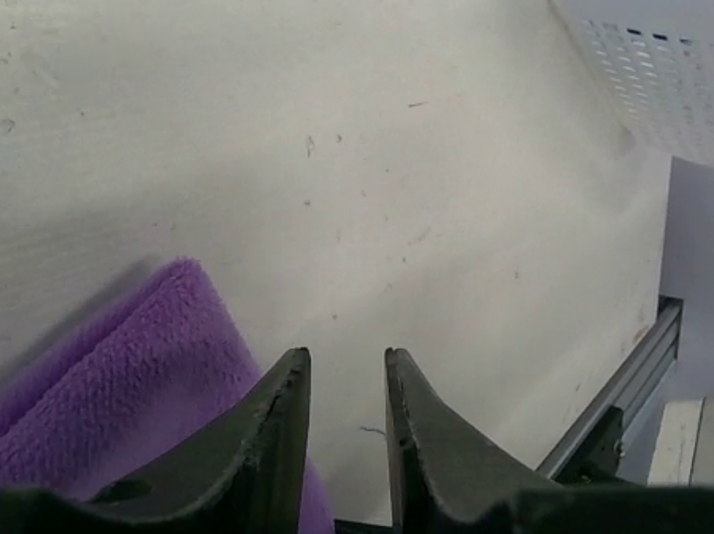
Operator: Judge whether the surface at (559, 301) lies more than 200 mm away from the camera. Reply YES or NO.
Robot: YES
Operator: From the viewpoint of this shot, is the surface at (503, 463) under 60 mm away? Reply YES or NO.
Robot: NO
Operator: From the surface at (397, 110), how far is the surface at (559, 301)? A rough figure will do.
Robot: 226 mm
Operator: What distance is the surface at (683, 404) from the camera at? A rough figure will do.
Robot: 140 mm
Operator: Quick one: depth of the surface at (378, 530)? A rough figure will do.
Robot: 225 mm
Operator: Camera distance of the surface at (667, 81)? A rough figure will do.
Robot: 327 mm
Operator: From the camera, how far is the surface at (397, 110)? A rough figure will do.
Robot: 248 mm
